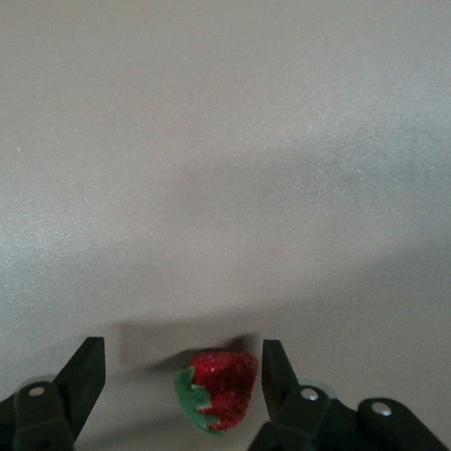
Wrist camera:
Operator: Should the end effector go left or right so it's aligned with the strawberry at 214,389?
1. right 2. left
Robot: 1
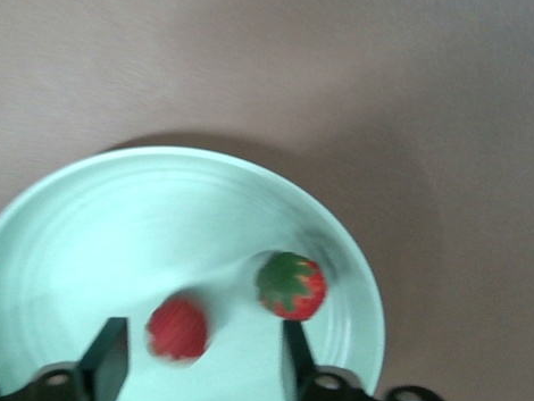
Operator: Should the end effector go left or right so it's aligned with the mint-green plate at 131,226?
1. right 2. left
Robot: 2
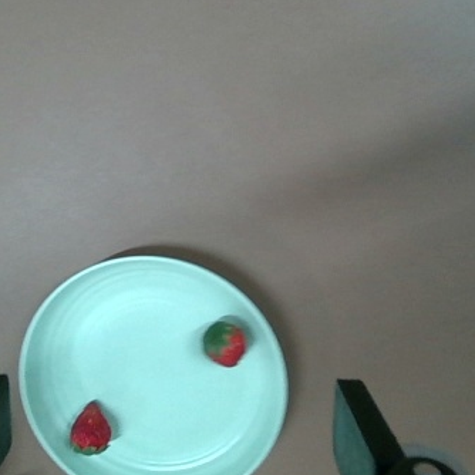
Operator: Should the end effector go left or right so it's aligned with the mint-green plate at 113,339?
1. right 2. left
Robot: 2
